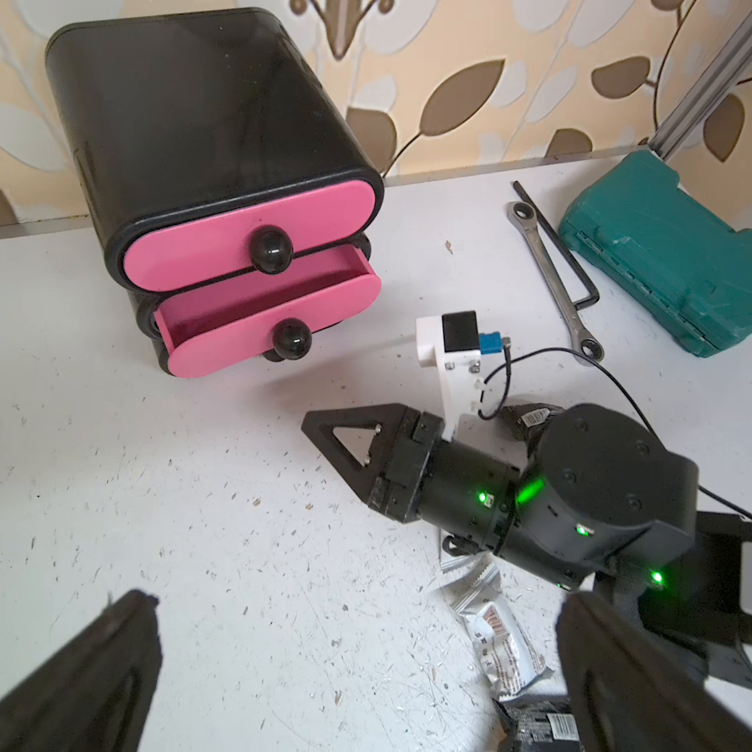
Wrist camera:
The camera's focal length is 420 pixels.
**Question:** which way does the white packet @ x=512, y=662 move in the image to get to the pulled-out pink drawer @ x=220, y=322, up or down?
**Answer:** up

**Question:** Should the white packet be moved right or left so that it lands in the horizontal middle of the photo?
**Answer:** left

**Question:** Which way should the gripper move sideways to line up with the pulled-out pink drawer @ x=220, y=322, left or right?
**Answer:** left

**Question:** Would the fingertips end up beyond the white packet if the gripper moved forward exactly 5 cm? (Y/N)
**Answer:** N.

